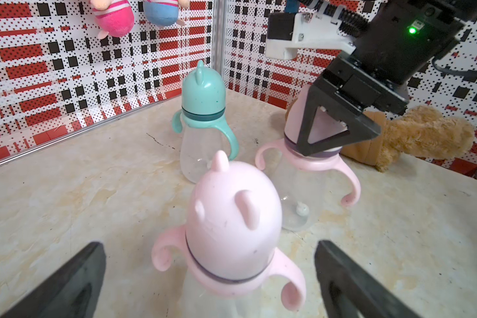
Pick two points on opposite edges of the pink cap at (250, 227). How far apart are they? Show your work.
True size ~ 8.2 cm
Edges: (218, 295), (272, 184)
Size in pixels = sqrt((272 - 218)**2 + (295 - 184)**2) = 123 px
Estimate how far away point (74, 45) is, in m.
0.496
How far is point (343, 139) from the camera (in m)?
0.212
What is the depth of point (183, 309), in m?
0.235
